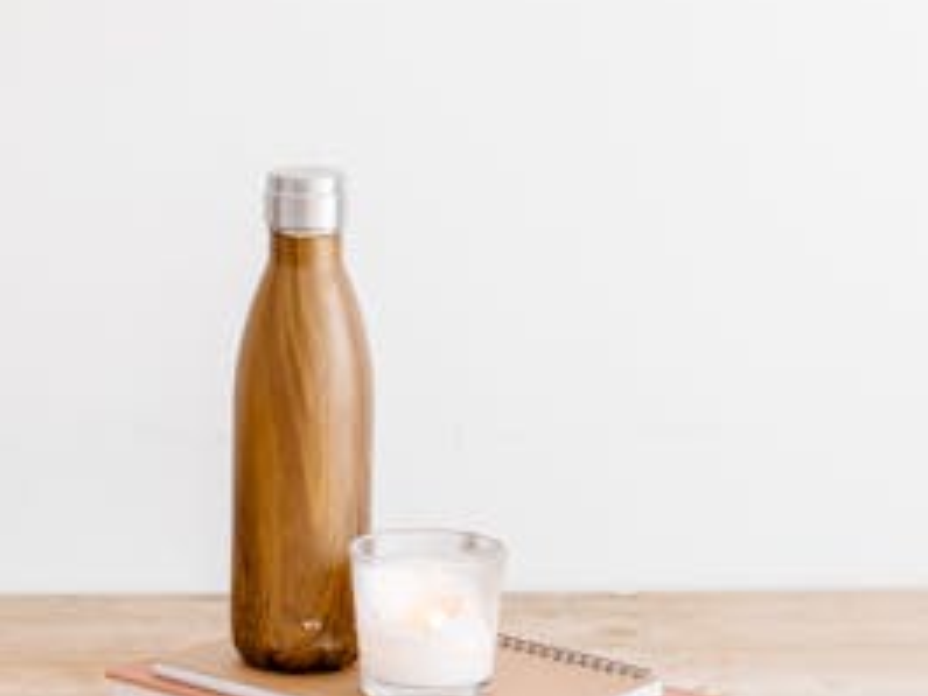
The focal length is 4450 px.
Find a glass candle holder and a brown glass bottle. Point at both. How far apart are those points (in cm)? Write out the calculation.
Glass candle holder: at (425, 613), depth ~ 215.5 cm
Brown glass bottle: at (299, 438), depth ~ 225.8 cm
Offset in the image plane ~ 9.8 cm
Depth offset = 225.8 - 215.5 = 10.3 cm
Straight-line distance = sqrt(offset in the image plane**2 + depth offset**2) = sqrt(9.8**2 + 10.3**2) = 14.2 cm
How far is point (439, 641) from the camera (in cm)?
214.7
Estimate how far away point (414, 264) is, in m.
2.519
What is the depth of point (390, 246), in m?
2.517
